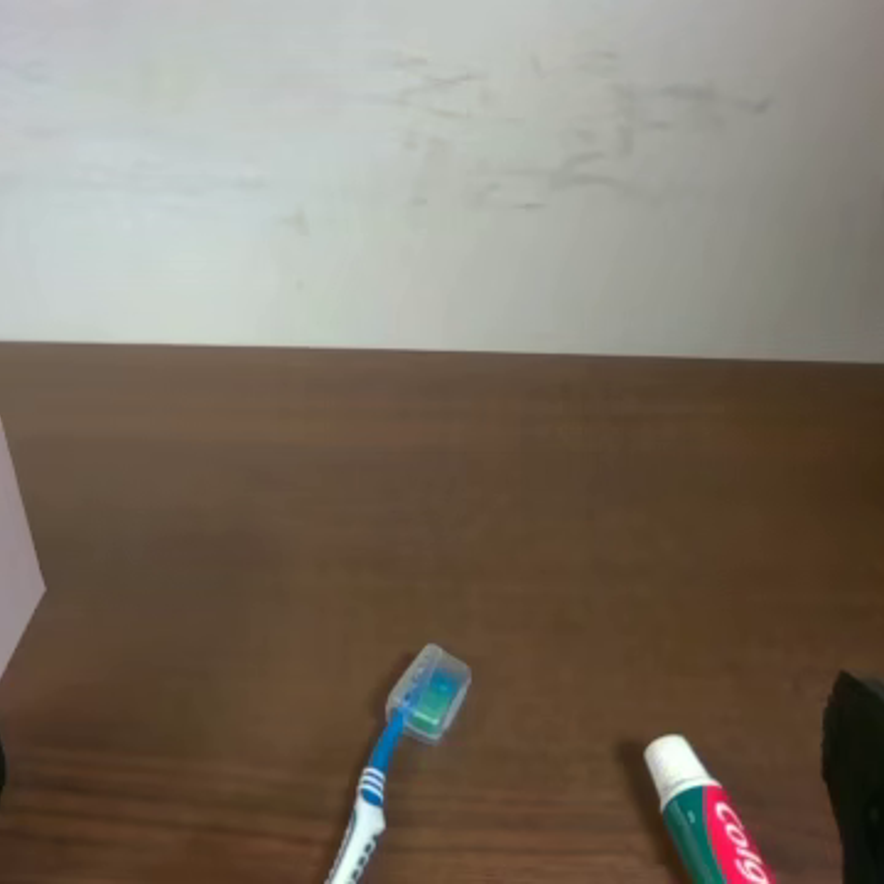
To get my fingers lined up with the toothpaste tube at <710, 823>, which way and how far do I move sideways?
About 4.1 in right, I think.
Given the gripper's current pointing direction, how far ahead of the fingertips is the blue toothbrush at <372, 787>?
It's 5.0 in.
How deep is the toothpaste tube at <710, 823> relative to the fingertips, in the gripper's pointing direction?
Around 4.2 in forward.
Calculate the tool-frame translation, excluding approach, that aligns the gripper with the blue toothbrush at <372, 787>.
The gripper should go 0.2 in left and 5.9 in down.
